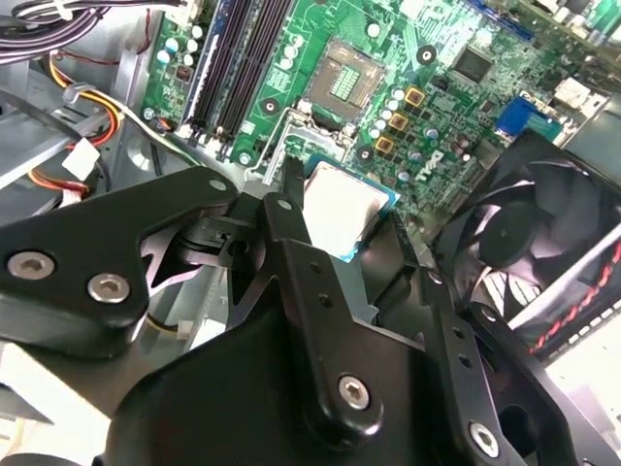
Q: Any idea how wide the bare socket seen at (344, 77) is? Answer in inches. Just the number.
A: 1.6
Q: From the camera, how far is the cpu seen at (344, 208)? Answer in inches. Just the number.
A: 5.9
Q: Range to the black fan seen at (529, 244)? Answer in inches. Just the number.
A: 7.1
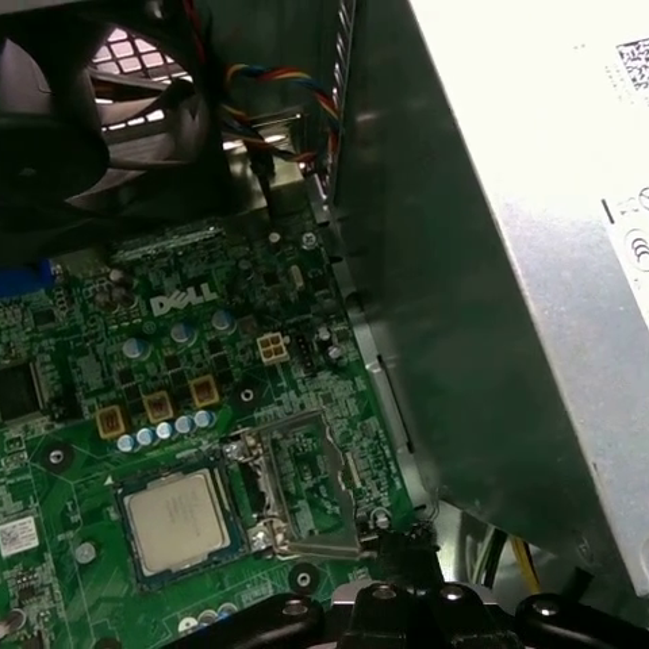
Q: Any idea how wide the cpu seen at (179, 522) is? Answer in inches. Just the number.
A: 1.3
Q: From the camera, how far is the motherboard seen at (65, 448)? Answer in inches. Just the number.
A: 8.1
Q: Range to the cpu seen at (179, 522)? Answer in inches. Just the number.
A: 7.9
